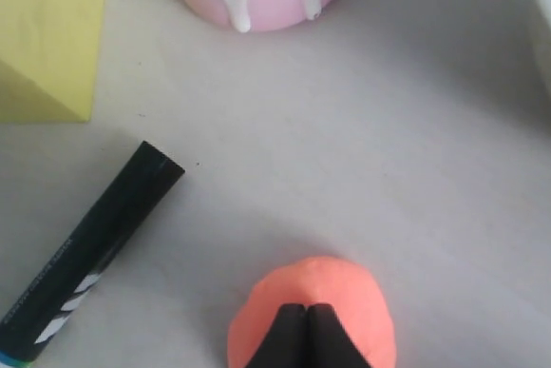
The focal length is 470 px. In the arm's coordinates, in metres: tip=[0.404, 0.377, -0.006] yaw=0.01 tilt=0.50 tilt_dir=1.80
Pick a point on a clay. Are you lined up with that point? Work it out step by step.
Clay: pixel (351, 295)
Where the gripper would land: (314, 330)
Gap right in the image ~ 0.010 m
Gap up in the image ~ 0.012 m
Image right, in the arm's axes = (cos(yaw), sin(yaw)) = (cos(0.01), sin(0.01)) = (1.000, 0.010)
Image up, in the arm's axes = (-sin(yaw), cos(yaw)) = (-0.010, 1.000)
Move = gap right * image right + gap up * image up = 0.010 * (1.000, 0.010) + 0.012 * (-0.010, 1.000) = (0.010, 0.012) m
Goal = tip + move = (0.404, 0.377) + (0.010, 0.012) = (0.414, 0.389) m
Distance to move = sqrt(0.010**2 + 0.012**2) = 0.016 m
Lined up (within 0.02 m)? 0.016 < 0.02, so yes
